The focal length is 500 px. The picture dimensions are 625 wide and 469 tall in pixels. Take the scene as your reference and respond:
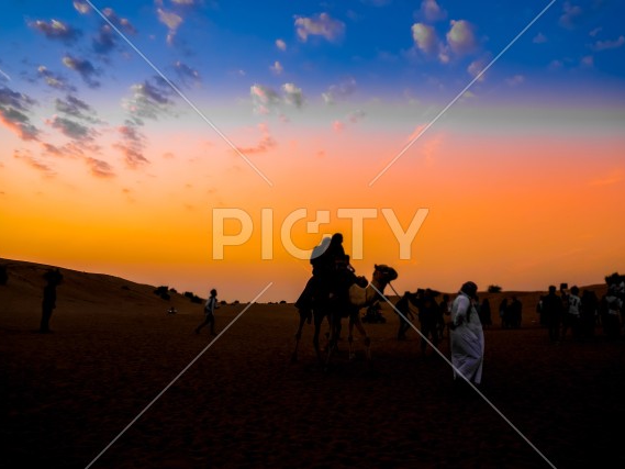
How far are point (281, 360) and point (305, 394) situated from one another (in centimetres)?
520

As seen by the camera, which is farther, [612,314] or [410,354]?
[612,314]

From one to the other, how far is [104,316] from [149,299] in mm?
34490

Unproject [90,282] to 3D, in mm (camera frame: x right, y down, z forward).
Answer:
(-29367, 6421, 66994)

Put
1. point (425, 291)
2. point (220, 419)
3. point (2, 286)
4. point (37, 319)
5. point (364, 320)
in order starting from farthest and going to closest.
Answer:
point (2, 286) → point (364, 320) → point (37, 319) → point (425, 291) → point (220, 419)

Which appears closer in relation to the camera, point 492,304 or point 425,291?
point 425,291

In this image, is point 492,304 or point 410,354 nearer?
point 410,354

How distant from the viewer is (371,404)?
891 cm

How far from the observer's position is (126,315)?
39556 millimetres

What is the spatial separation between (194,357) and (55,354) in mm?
3961

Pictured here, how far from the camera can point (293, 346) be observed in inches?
758

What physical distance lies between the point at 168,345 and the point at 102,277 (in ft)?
223

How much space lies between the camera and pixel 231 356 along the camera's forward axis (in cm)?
1588

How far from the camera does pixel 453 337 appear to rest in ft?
33.7

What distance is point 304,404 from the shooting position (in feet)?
29.3

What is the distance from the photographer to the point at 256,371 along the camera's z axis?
500 inches

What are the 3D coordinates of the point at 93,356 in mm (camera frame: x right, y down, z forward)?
(-6380, 3565, 14771)

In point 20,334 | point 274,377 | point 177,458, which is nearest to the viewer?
point 177,458

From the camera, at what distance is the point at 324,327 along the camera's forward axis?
3022cm

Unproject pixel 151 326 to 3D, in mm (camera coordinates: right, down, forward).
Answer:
(-9138, 5234, 28591)

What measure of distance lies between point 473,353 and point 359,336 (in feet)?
48.8

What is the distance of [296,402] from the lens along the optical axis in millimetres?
9091

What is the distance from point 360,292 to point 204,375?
14.4 ft
